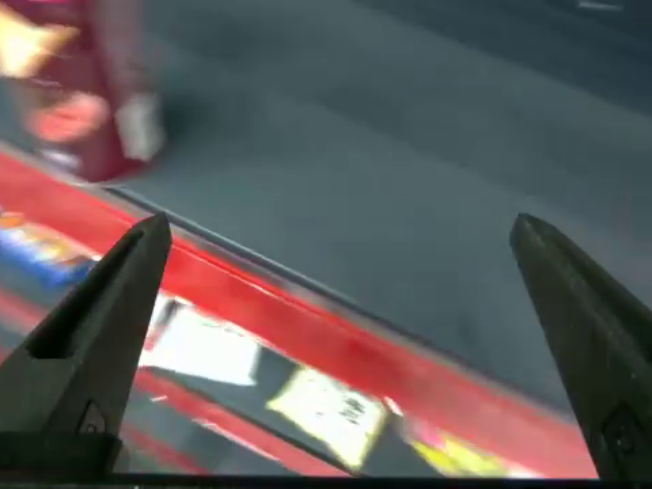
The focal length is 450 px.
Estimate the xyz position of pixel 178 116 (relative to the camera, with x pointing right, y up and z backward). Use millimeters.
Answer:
(-96, 84, -293)

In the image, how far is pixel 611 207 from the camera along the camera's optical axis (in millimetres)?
322

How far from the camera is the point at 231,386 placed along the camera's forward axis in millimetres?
605

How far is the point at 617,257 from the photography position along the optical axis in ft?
0.973

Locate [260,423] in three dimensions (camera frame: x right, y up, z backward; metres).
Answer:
(-0.086, -0.236, -0.593)

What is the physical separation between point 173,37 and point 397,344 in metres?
0.281

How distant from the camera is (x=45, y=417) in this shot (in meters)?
0.066

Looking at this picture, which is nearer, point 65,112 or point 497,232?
point 65,112

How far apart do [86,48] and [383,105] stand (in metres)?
0.212

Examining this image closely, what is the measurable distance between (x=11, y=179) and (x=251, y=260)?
5.90 inches

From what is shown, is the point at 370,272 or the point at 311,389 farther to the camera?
the point at 311,389

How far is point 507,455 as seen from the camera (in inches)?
9.50

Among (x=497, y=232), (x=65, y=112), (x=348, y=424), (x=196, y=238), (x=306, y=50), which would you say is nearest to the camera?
(x=65, y=112)

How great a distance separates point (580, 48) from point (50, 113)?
1.345 ft

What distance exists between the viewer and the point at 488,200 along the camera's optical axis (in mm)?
304

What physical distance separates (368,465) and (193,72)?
0.512 meters

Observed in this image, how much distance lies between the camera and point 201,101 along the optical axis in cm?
30.6

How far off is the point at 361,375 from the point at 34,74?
0.679 ft

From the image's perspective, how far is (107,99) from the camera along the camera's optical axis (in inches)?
8.20

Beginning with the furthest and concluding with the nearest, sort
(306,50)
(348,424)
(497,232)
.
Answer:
(348,424) > (306,50) > (497,232)

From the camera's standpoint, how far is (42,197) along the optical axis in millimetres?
252

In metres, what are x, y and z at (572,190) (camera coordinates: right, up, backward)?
(0.173, 0.038, -0.325)

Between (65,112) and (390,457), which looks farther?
(390,457)
